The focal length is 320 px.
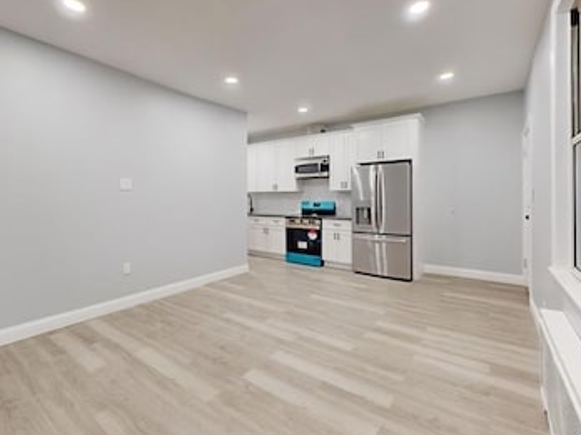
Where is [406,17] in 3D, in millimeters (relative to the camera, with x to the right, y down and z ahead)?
(877, -1547, 2378)

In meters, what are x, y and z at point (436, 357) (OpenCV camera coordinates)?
(1.04, 0.98, 2.41)

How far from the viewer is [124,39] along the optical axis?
2.59 meters

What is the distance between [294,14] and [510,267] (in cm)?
416

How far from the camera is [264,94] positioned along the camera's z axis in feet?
13.4

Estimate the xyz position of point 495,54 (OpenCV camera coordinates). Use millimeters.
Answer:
(1958, -1599, 3054)

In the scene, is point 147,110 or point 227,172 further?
point 227,172

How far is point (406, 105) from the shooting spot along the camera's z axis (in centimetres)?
476

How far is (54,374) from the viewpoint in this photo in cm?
215

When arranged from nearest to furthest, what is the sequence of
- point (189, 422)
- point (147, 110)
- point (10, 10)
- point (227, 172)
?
point (189, 422) < point (10, 10) < point (147, 110) < point (227, 172)

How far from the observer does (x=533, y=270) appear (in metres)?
3.13

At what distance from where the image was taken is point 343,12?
229cm

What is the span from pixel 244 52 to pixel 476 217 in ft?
12.5

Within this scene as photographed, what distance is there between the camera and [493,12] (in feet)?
7.69

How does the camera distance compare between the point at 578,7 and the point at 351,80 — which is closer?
the point at 578,7

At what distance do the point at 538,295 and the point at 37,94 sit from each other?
4.59 meters

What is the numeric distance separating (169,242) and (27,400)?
2.13 m

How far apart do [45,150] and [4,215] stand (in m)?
0.64

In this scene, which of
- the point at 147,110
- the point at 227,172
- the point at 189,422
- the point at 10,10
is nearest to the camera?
the point at 189,422

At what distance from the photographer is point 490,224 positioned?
178 inches

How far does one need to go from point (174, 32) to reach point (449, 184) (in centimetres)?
414

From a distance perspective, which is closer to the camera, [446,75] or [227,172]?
[446,75]

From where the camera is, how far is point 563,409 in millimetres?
1278
